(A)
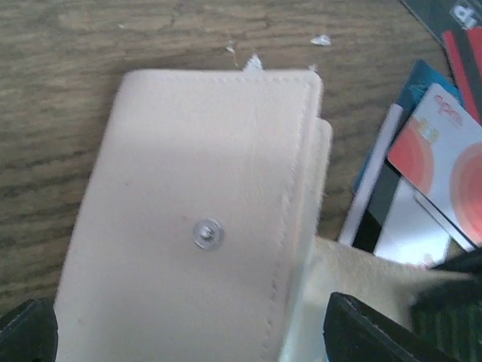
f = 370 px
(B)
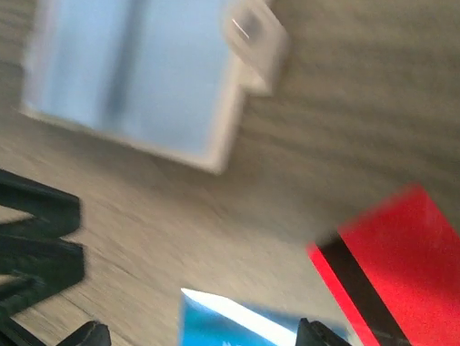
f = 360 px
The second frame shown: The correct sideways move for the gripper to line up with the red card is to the right.
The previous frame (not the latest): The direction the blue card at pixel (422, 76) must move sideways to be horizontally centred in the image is left.
